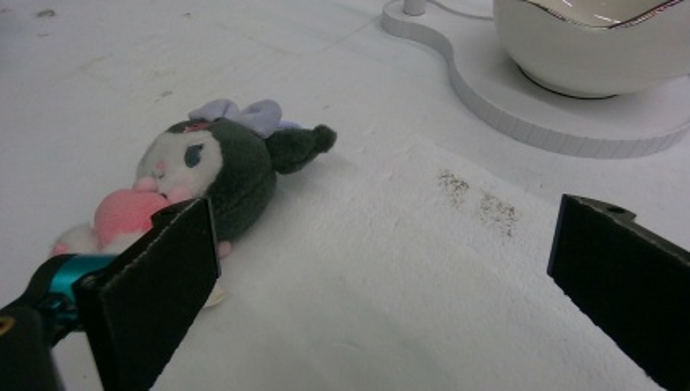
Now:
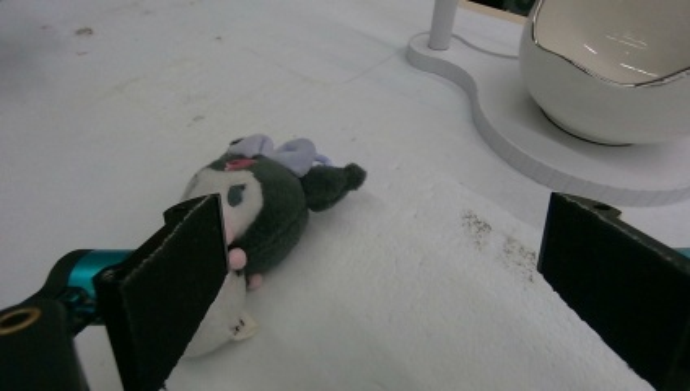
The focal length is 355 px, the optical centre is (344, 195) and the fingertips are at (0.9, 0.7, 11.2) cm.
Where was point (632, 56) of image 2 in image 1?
[609, 7]
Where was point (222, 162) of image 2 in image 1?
[181, 126]
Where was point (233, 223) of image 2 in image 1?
[191, 184]
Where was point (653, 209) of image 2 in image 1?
[633, 160]
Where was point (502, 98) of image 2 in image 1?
[479, 60]
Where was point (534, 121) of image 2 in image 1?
[513, 80]
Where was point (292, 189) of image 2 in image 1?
[255, 150]
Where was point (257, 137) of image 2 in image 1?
[221, 102]
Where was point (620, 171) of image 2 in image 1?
[600, 123]
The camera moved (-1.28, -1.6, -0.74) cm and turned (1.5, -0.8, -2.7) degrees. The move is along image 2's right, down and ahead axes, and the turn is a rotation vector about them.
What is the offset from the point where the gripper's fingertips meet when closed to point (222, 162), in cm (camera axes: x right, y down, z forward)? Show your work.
Same point in image 1: (181, 126)
Lens distortion: small
With the camera's turn undone = (181, 126) rotated by (-1.5, 0.8, 2.7) degrees = (191, 129)
Shift in y = 129 - 162 = -33 px
Pixels from centre = 129 - 195 = -66 px
Depth = (focal length * move down - pixels from centre * move ahead) / shift = (355 * (-1.6) - (-66) * (-0.74)) / (-33) = (-568 - 48.84) / (-33) = -616.84 / (-33) = 18.7 cm
Right of the camera = (x - centre x) * depth / focal length = (222 - 344) * 18.7 / 355 = -6.4 cm
Down from the camera = (y - centre y) * depth / focal length = (162 - 195) * 18.7 / 355 = -1.7 cm
Offset = (right, down, depth) - fingertips = (-6.4, -1.7, 18.7) - (0.9, 0.7, 11.2) = (-7.3, -2.4, 7.5) cm
Between the fingers? no
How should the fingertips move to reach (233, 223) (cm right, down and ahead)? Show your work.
Same point in image 1: (191, 184)
Lens distortion: small
With the camera's turn undone = (191, 184) rotated by (-1.5, 0.8, 2.7) degrees = (197, 186)
Shift in y = 186 - 223 = -37 px
Pixels from centre = 186 - 195 = -9 px
Depth = (focal length * move down - pixels from centre * move ahead) / shift = (355 * (-1.6) - (-9) * (-0.74)) / (-37) = (-568 - 6.66) / (-37) = -574.66 / (-37) = 15.5 cm
Right of the camera = (x - centre x) * depth / focal length = (233 - 344) * 15.5 / 355 = -4.8 cm
Down from the camera = (y - centre y) * depth / focal length = (223 - 195) * 15.5 / 355 = 1.2 cm
Offset = (right, down, depth) - fingertips = (-4.8, 1.2, 15.5) - (0.9, 0.7, 11.2) = (-5.7, 0.5, 4.3) cm
Between the fingers? no
